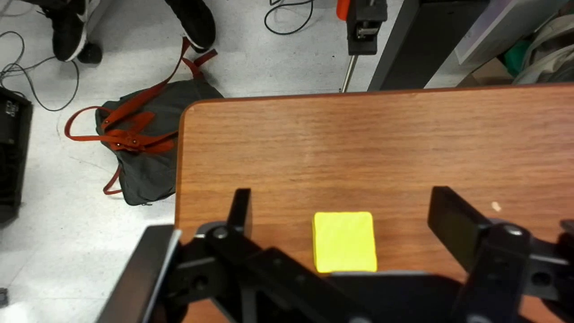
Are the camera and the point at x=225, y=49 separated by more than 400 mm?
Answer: yes
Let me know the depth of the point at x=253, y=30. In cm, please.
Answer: ~107.2 cm
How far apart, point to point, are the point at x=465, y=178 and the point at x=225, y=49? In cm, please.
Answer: ~99.2 cm
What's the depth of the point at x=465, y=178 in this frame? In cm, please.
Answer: ~20.0 cm
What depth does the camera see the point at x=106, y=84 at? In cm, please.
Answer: ~107.9 cm
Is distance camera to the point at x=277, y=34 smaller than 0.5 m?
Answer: no
